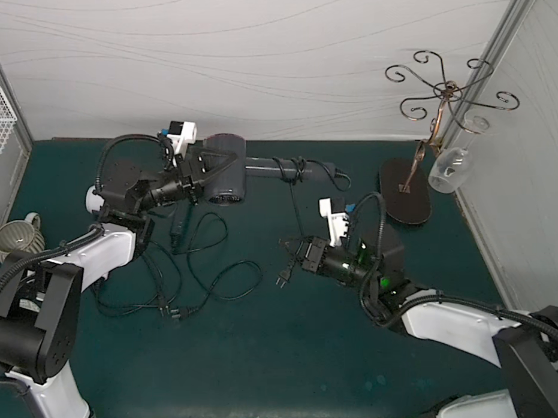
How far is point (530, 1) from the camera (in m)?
0.932
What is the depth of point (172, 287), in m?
0.959
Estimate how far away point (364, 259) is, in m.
0.697
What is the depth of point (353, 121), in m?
1.202
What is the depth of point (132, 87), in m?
1.152
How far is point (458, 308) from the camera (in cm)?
57.6
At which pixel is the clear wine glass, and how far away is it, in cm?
(450, 167), 87.0 cm
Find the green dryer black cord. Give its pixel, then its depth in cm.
(261, 270), 96.9 cm
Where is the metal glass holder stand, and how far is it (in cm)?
(444, 94), 89.8 cm
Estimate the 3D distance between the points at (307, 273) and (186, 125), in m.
0.335
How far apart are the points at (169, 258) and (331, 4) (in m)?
0.674
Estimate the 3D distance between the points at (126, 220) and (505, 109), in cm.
75.1
